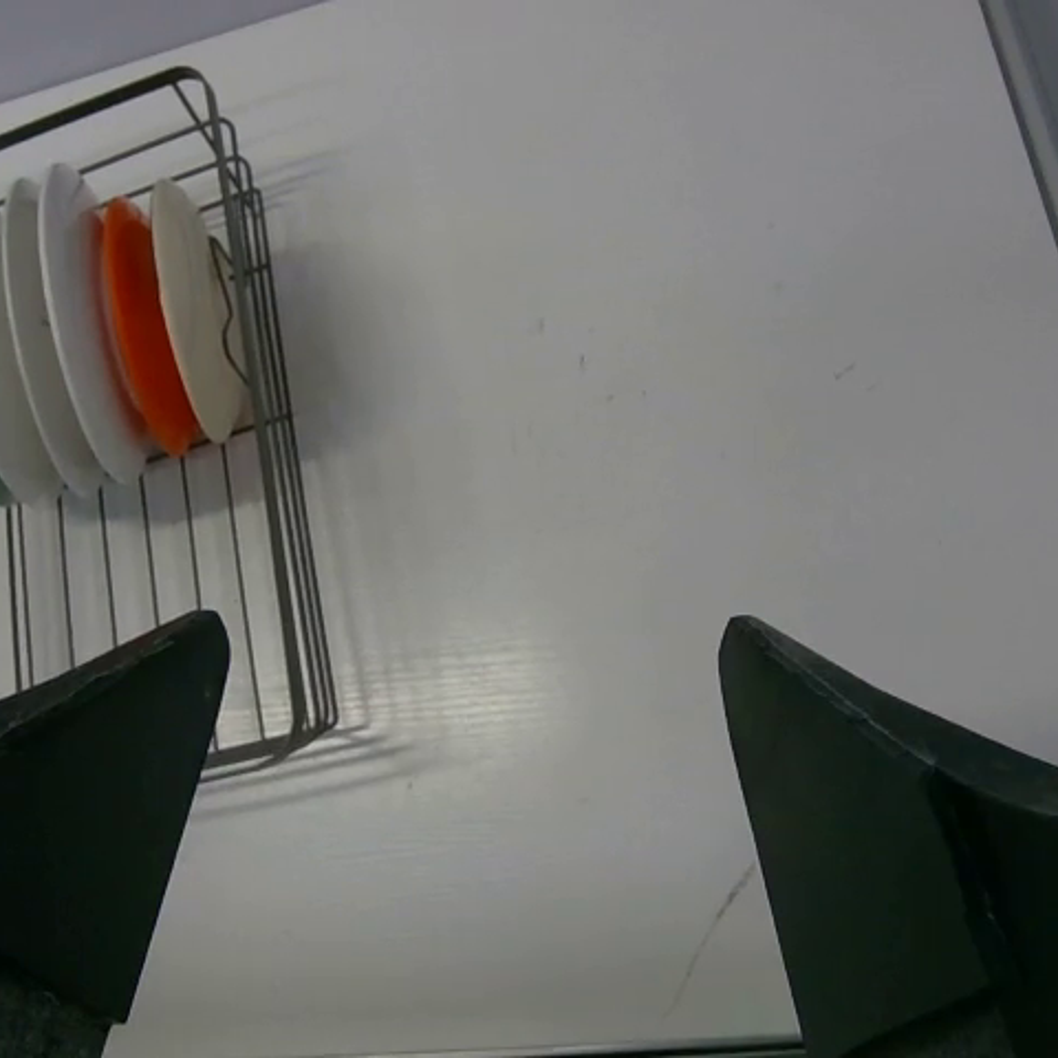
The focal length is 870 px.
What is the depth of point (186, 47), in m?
0.65
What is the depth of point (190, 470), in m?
0.56
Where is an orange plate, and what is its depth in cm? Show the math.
Pixel: (126, 252)
Edge pixels: (113, 202), (175, 454)
Span in the image = √((175 − 113)² + (454 − 202)²) = 260 px
Physical span ≈ 13.7 cm
Depth = focal length × physical span / span in the image = 870 × 13.7 / 260 = 45.8 cm
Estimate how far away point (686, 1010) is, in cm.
43.1
